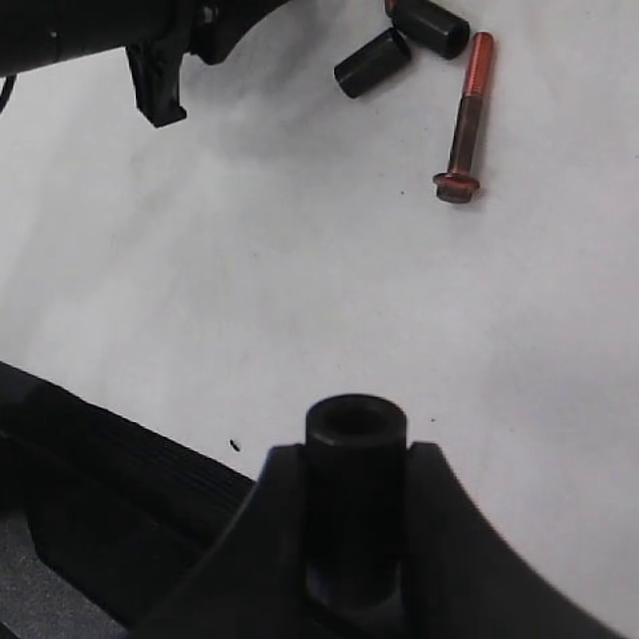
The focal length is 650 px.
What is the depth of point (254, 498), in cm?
9.5
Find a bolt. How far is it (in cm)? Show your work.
Location: (455, 185)
Opposite edges: (454, 203), (472, 38)
Size in pixels = √((472 - 454)² + (203 - 38)²) = 166 px
True size ≈ 7.4 cm
Distance = focal length · true size / size in pixels = 650 · 7.4 / 166 = 29.0 cm
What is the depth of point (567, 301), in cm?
26.8
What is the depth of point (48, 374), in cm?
45.0
